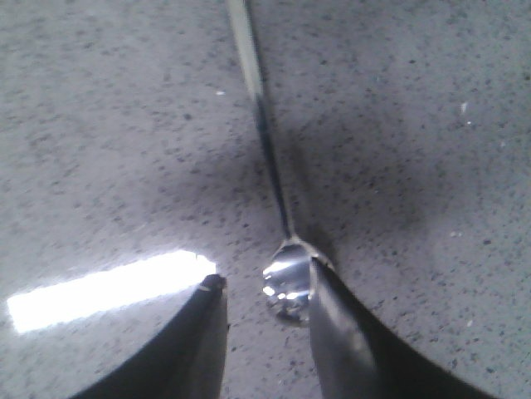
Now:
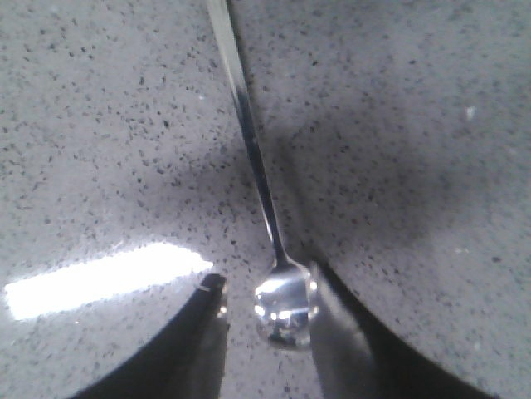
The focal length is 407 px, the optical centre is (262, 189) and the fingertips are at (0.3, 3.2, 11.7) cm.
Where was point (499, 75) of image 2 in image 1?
[491, 74]
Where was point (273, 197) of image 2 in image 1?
[283, 183]
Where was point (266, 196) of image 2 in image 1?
[276, 183]
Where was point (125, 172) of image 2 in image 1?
[149, 161]
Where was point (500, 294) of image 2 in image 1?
[491, 274]
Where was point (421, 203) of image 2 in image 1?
[417, 190]
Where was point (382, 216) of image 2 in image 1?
[381, 202]
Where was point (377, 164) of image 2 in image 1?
[378, 154]
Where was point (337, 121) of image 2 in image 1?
[342, 115]
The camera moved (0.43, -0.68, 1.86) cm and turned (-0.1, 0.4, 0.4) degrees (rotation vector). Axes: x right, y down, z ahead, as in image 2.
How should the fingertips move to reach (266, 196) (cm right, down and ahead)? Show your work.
Same point in image 1: (276, 183)
Lens distortion: small
Without the rotation = (276, 183) rotated by (0.1, -0.4, -0.4) degrees = (273, 182)
Shift in y = 182 - 196 = -14 px
Pixels from centre = 182 - 189 = -7 px
Depth = (focal length * move down - pixels from centre * move ahead) / shift = (407 * (-0.68) - (-7) * 1.86) / (-14) = (-276.76 - (-13.02)) / (-14) = -263.74 / (-14) = 18.8 cm
Right of the camera = (x - centre x) * depth / focal length = (266 - 262) * 18.8 / 407 = 0.2 cm
Down from the camera = (y - centre y) * depth / focal length = (196 - 189) * 18.8 / 407 = 0.3 cm
From the fingertips = (right, down, depth) - fingertips = (0.2, 0.3, 18.8) - (0.3, 3.2, 11.7) = (-0.1, -2.9, 7.1) cm
If I closed now, would that point be between the fingertips? no
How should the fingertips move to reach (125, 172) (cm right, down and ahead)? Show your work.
Same point in image 1: (149, 161)
Lens distortion: small
Without the rotation = (149, 161) rotated by (0.1, -0.4, -0.4) degrees = (146, 161)
Shift in x = 146 - 125 = 21 px
Pixels from centre = 146 - 262 = -116 px
Depth = (focal length * move right - pixels from centre * move ahead) / shift = (407 * 0.43 - (-116) * 1.86) / 21 = (175.01 - (-215.76)) / 21 = 390.77 / 21 = 18.6 cm
Right of the camera = (x - centre x) * depth / focal length = (125 - 262) * 18.6 / 407 = -6.3 cm
Down from the camera = (y - centre y) * depth / focal length = (172 - 189) * 18.6 / 407 = -0.8 cm
From the fingertips = (right, down, depth) - fingertips = (-6.3, -0.8, 18.6) - (0.3, 3.2, 11.7) = (-6.6, -4.0, 6.9) cm
If I closed now, would that point be between the fingertips? no
